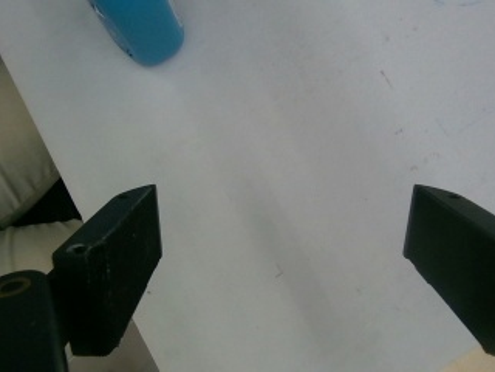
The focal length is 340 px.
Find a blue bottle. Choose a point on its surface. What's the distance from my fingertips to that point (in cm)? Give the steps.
Where the fingertips would meet: at (278, 205), depth ≈ 11.2 cm
Blue bottle: at (139, 28), depth ≈ 20.5 cm
Ahead = object depth - fingertip depth = 20.5 - 11.2 = 9.3 cm
Right of the fingertips ≈ -7.7 cm
Down from the fingertips ≈ -10.2 cm
Distance = √(ahead² + right² + down²) = √(9.3² + (-7.7)² + (-10.2)²) = 15.8 cm
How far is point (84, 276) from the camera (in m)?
0.065
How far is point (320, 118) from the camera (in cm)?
23.9
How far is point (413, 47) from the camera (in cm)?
24.4
